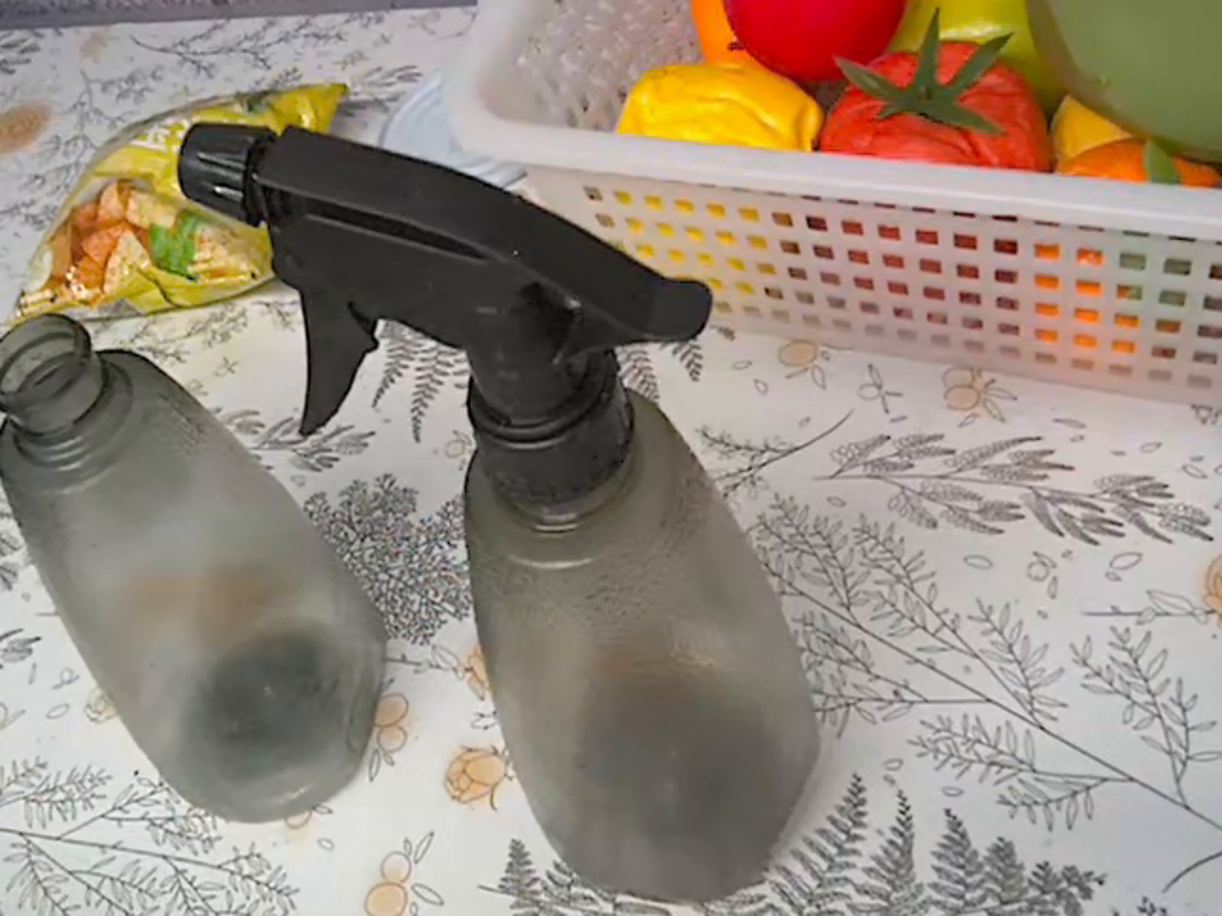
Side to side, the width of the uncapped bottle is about three inches.
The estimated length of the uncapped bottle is six inches.
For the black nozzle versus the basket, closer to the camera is the black nozzle.
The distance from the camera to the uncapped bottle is thirteen inches.
